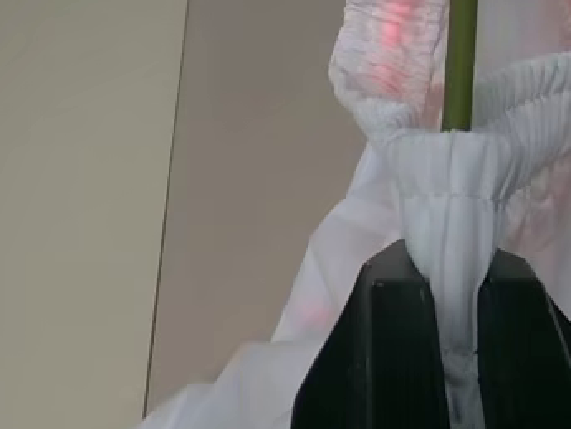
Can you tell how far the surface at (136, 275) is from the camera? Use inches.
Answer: 13 inches.
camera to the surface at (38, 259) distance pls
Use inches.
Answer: 14 inches.
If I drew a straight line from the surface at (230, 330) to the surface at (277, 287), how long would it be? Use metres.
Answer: 0.03 metres.
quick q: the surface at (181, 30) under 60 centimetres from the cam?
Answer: Yes.
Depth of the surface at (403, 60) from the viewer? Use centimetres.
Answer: 12 centimetres.
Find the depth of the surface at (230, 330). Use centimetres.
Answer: 28 centimetres.
